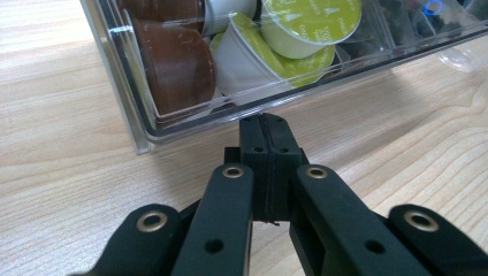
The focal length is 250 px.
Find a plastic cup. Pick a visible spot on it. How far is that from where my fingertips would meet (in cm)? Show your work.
Where the fingertips would meet: at (255, 127), depth ≈ 10.8 cm
Plastic cup: at (304, 25), depth ≈ 11.7 cm
Forward = object depth - fingertip depth = 11.7 - 10.8 = 0.9 cm
Right of the fingertips ≈ 2.4 cm
Down from the fingertips ≈ -4.8 cm
Total distance = √(forward² + right² + down²) = √(0.9² + 2.4² + (-4.8)²) = 5.4 cm
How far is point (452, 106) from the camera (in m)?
0.244
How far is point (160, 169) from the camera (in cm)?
16.0
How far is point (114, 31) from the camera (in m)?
0.083
